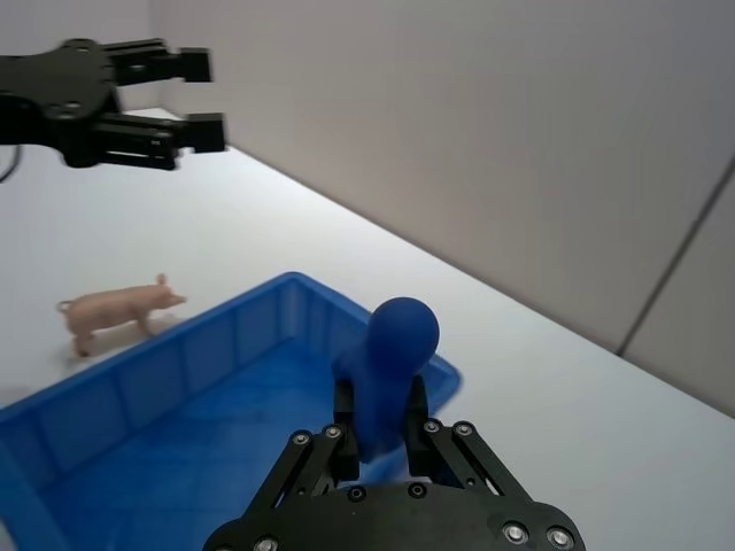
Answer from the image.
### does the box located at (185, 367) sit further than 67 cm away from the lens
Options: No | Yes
No

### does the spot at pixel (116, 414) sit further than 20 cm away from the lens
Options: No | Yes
Yes

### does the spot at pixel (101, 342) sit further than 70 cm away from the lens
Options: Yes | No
No

